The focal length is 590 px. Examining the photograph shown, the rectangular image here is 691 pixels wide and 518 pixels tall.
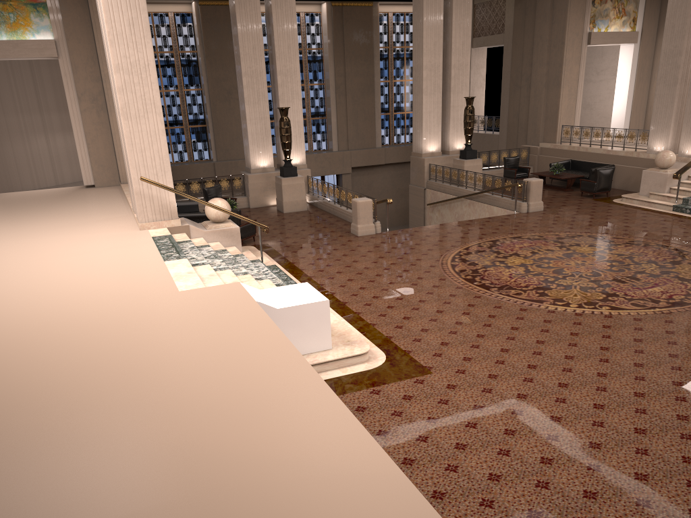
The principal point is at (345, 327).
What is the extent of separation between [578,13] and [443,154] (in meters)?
6.12

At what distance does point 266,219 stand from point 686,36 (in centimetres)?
1196

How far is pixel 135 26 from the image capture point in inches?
385

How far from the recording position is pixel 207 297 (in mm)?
7153

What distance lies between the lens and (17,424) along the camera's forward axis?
14.8ft

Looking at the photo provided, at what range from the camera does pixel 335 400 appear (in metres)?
4.65

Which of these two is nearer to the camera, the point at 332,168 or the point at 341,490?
the point at 341,490

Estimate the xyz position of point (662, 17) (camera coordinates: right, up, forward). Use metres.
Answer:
(11.33, 11.10, 21.27)

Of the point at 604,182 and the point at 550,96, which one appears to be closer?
the point at 604,182

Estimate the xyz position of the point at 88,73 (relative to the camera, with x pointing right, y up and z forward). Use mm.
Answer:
(-6586, 6519, 15249)

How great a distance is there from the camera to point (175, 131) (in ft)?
76.5

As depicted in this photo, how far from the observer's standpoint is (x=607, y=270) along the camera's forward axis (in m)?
10.7

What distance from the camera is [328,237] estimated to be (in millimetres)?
13831

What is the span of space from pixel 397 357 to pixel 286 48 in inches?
499

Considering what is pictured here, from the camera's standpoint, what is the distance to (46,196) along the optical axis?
596 inches

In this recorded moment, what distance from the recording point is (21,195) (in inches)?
611

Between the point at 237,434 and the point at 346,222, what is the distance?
1163 cm

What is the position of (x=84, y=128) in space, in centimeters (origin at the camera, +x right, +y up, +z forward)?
(-687, 522, 1562)

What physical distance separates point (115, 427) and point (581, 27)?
2071 centimetres

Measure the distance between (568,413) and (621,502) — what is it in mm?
1413

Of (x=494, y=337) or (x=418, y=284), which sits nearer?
(x=494, y=337)

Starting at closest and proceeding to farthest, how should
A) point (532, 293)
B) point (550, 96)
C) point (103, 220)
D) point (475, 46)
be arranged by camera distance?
point (532, 293) → point (103, 220) → point (550, 96) → point (475, 46)

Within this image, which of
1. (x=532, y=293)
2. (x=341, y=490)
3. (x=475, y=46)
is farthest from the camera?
(x=475, y=46)
